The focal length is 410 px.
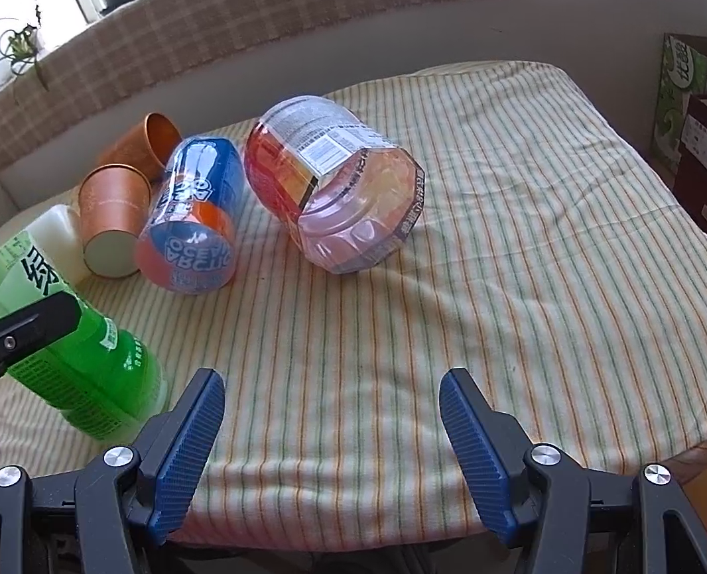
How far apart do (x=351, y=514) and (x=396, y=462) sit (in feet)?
0.099

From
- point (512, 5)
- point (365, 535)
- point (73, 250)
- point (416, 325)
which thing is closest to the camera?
point (365, 535)

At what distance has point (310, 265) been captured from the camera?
0.256m

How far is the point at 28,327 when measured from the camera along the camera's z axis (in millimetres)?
118

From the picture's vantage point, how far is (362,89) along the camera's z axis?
1.320 feet

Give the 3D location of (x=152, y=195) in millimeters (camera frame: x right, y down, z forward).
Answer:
(-198, -90, 361)

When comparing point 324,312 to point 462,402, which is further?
point 324,312

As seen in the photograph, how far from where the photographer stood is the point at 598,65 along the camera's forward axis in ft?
1.593

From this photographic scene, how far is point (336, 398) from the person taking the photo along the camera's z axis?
0.193 m

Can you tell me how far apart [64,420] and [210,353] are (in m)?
0.123

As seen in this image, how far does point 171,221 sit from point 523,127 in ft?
0.903

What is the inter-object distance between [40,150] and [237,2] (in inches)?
16.77

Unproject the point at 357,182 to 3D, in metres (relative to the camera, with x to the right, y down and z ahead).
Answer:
(0.002, -0.052, 0.200)

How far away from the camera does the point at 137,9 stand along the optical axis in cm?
39.4

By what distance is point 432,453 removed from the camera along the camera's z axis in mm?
162

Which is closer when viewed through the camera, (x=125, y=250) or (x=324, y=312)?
(x=324, y=312)

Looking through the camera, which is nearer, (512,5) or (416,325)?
(416,325)

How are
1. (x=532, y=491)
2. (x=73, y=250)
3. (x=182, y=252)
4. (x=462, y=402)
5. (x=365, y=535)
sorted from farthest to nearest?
(x=73, y=250)
(x=182, y=252)
(x=365, y=535)
(x=462, y=402)
(x=532, y=491)

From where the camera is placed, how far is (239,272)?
10.56 inches

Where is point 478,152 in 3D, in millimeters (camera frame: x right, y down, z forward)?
(96, -101, 288)

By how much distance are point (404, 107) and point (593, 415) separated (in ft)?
1.019

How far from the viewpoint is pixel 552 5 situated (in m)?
0.420

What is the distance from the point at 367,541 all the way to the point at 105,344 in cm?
15.0
